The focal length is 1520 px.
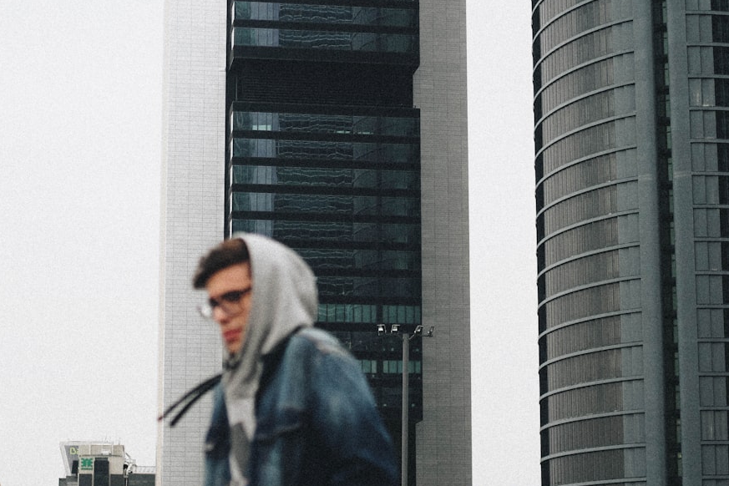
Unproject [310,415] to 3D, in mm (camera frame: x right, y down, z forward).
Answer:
(-182, 577, 5087)

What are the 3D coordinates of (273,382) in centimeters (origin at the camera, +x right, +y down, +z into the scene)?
(-31, 48, 518)

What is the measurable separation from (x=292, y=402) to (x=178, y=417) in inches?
22.5

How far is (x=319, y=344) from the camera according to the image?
5095 mm

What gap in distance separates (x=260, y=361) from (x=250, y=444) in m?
0.28

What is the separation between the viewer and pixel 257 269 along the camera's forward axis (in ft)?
16.9

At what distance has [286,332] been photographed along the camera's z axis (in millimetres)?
5161

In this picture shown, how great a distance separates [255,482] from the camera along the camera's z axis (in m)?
5.13

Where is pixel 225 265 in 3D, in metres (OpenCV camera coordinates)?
(-0.49, 0.08, 5.33)

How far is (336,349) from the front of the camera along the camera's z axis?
509cm

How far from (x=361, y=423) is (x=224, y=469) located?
2.03 ft

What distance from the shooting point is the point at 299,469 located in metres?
5.10

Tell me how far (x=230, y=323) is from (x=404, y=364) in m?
57.4

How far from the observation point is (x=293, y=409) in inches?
200

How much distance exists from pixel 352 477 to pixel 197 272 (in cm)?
95

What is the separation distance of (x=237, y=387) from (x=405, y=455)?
51.5 m

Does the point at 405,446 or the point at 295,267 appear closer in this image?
the point at 295,267

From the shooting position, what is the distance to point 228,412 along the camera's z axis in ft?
17.5

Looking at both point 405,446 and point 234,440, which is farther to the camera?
point 405,446

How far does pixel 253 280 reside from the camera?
17.0ft

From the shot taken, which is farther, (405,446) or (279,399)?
(405,446)
